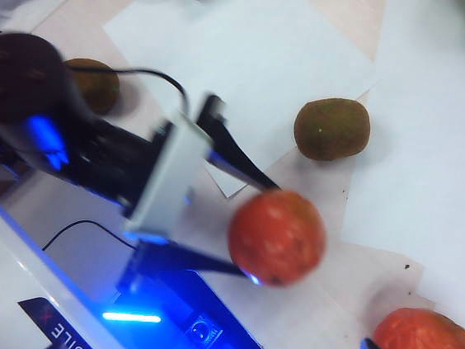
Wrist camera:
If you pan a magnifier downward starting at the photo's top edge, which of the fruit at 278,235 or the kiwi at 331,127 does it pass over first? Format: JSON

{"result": "the kiwi"}

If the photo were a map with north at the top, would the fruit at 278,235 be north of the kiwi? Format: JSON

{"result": "no"}

